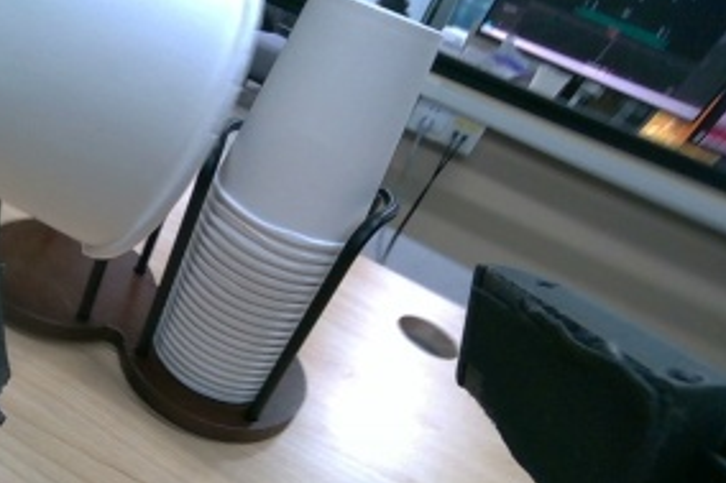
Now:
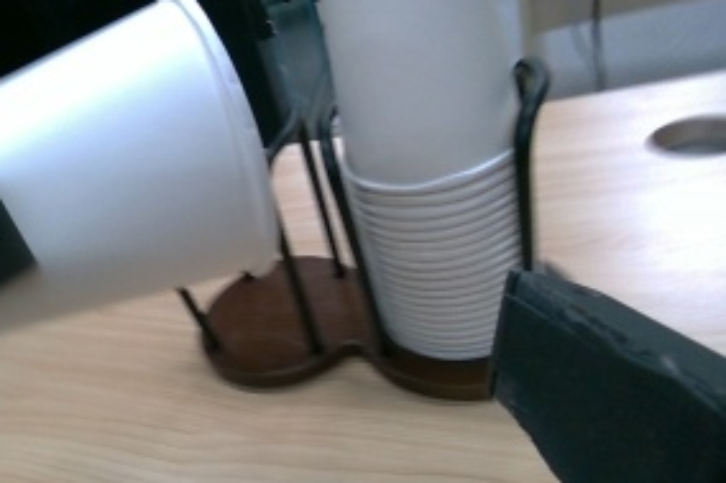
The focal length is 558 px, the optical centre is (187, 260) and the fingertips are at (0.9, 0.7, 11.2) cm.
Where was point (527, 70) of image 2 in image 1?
[385, 198]
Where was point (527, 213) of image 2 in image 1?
[321, 305]
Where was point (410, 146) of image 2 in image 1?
[277, 189]
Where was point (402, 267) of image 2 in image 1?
[204, 284]
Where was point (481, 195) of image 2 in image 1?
[302, 264]
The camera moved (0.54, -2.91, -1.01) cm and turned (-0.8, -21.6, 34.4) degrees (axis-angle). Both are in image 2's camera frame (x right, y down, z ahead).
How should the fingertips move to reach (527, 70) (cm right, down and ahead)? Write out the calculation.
In image 1: (385, 198)
Lens distortion: small
Corrected for the turn = (385, 198) rotated by (0.8, 21.6, -34.4) degrees = (562, -18)
Disparity in y = -18 - 70 = -88 px
Pixels from centre = -18 - 260 = -278 px
Depth = (focal length * move down - pixels from centre * move ahead) / disparity = (558 * (-2.91) - (-278) * (-1.01)) / (-88) = (-1623.78 - 280.78) / (-88) = -1904.56 / (-88) = 21.6 cm
Right of the camera = (x - centre x) * depth / focal length = (527 - 187) * 21.6 / 558 = 13.2 cm
Down from the camera = (y - centre y) * depth / focal length = (70 - 260) * 21.6 / 558 = -7.4 cm
Offset = (right, down, depth) - fingertips = (13.2, -7.4, 21.6) - (0.9, 0.7, 11.2) = (12.3, -8.1, 10.4) cm
Between the fingers? no
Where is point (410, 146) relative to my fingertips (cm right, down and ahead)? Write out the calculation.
In image 1: (277, 189)
Lens distortion: small
Corrected for the turn = (277, 189) rotated by (0.8, 21.6, -34.4) degrees = (435, 62)
Disparity in y = 62 - 146 = -84 px
Pixels from centre = 62 - 260 = -198 px
Depth = (focal length * move down - pixels from centre * move ahead) / disparity = (558 * (-2.91) - (-198) * (-1.01)) / (-84) = (-1623.78 - 199.98) / (-84) = -1823.76 / (-84) = 21.7 cm
Right of the camera = (x - centre x) * depth / focal length = (410 - 187) * 21.7 / 558 = 8.7 cm
Down from the camera = (y - centre y) * depth / focal length = (146 - 260) * 21.7 / 558 = -4.4 cm
Offset = (right, down, depth) - fingertips = (8.7, -4.4, 21.7) - (0.9, 0.7, 11.2) = (7.8, -5.1, 10.5) cm
Between the fingers? no
